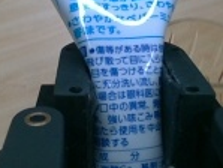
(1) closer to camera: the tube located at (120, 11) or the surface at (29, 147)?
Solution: The surface at (29, 147).
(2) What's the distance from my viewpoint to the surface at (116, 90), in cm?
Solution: 8.7 cm.
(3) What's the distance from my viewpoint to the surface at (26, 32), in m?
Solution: 0.411 m.
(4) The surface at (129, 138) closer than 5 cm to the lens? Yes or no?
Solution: No.
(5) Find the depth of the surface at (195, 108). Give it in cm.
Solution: 8.0 cm.
